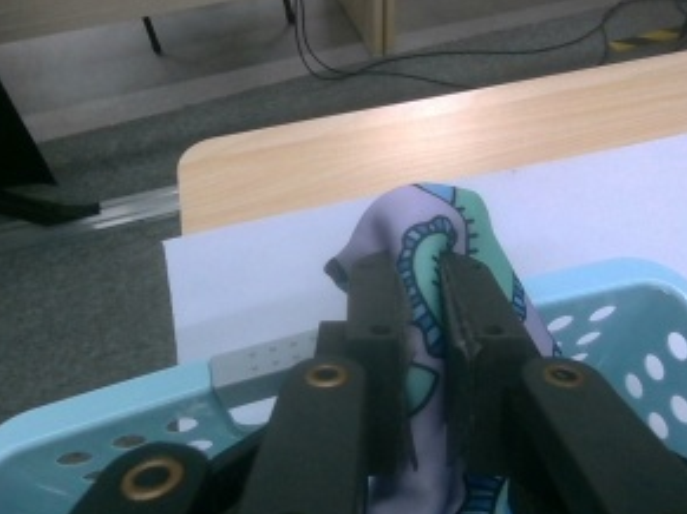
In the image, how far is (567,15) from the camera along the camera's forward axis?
157.8 cm

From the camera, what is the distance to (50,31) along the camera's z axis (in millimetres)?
1151

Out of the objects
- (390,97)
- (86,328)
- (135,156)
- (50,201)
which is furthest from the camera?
(390,97)

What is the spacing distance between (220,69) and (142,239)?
2.037 feet

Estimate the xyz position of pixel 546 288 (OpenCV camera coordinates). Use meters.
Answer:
(0.062, 0.010, 0.154)

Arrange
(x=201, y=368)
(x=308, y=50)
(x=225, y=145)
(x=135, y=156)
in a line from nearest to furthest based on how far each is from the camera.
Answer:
(x=201, y=368) → (x=225, y=145) → (x=135, y=156) → (x=308, y=50)

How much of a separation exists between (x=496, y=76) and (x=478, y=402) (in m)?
1.50

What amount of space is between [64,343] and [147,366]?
6.84 inches

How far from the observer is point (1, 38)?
3.716 ft

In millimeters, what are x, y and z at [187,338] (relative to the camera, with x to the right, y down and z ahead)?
(-73, 39, 245)

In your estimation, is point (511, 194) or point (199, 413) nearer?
point (199, 413)

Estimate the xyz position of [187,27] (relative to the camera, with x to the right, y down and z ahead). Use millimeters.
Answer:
(-478, -708, 1603)

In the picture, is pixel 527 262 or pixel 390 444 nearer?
pixel 390 444

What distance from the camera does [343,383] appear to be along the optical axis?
0.07 metres

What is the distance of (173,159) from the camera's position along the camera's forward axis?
50.25 inches

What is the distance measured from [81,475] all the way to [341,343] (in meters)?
0.12

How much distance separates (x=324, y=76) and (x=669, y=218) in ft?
4.23

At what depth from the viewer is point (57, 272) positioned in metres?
1.08

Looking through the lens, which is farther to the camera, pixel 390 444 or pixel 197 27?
pixel 197 27

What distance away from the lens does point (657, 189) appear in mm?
282

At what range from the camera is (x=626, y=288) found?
0.15m

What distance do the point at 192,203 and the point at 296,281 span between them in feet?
0.34

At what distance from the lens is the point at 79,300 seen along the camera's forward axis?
1.04 m
